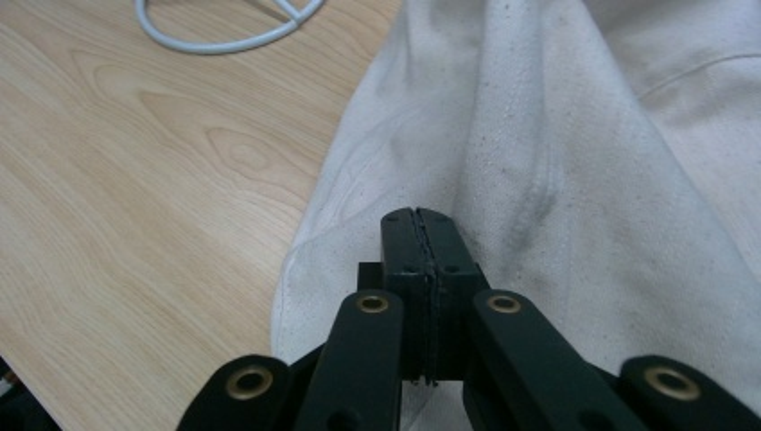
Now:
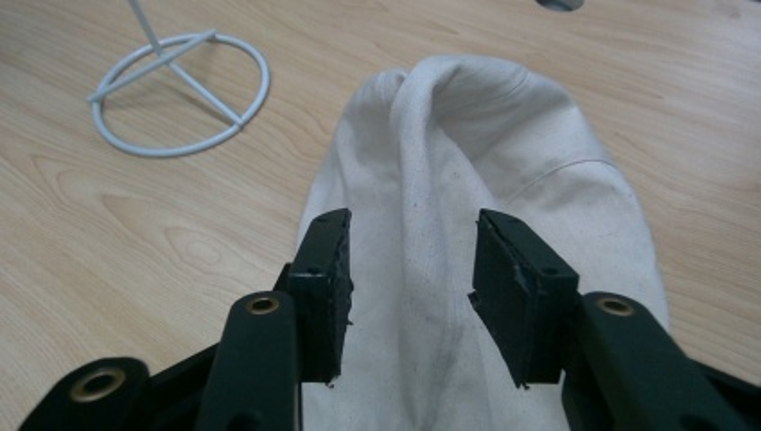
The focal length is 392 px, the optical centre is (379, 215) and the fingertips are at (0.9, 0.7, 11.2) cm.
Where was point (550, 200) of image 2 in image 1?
[684, 110]
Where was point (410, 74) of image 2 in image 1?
out of view
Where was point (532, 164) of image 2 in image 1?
[668, 55]
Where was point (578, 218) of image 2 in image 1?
[727, 138]
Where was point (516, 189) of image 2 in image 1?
[637, 90]
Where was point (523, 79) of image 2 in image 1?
out of view
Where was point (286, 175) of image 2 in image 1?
[348, 76]
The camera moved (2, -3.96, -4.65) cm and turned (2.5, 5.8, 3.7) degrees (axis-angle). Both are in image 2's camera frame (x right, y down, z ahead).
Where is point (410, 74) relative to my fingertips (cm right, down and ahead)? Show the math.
In image 1: out of view, so can't triangulate
Depth ~ 16.3 cm
Right of the camera = (x - centre x) * depth / focal length = (410 - 379) * 16.3 / 392 = 1.3 cm
Down from the camera = (y - centre y) * depth / focal length = (74 - 215) * 16.3 / 392 = -5.9 cm
From the fingertips = (right, down, depth) - fingertips = (1.3, -5.9, 16.3) - (0.9, 0.7, 11.2) = (0.4, -6.6, 5.1) cm
Is that point where the fingertips would close? no
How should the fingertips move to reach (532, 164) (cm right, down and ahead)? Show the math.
In image 1: (668, 55)
Lens distortion: small
Corrected for the turn = (668, 55) rotated by (-2.5, -5.8, -3.7) degrees = (597, 68)
Disparity in y = 68 - 164 = -96 px
Pixels from centre = 68 - 215 = -147 px
Depth = (focal length * move down - pixels from centre * move ahead) / disparity = (392 * (-3.96) - (-147) * (-4.65)) / (-96) = (-1552.32 - 683.55) / (-96) = -2235.87 / (-96) = 23.3 cm
Right of the camera = (x - centre x) * depth / focal length = (532 - 379) * 23.3 / 392 = 9.1 cm
Down from the camera = (y - centre y) * depth / focal length = (164 - 215) * 23.3 / 392 = -3.0 cm
From the fingertips = (right, down, depth) - fingertips = (9.1, -3.0, 23.3) - (0.9, 0.7, 11.2) = (8.2, -3.7, 12.1) cm
Is that point where the fingertips would close? no
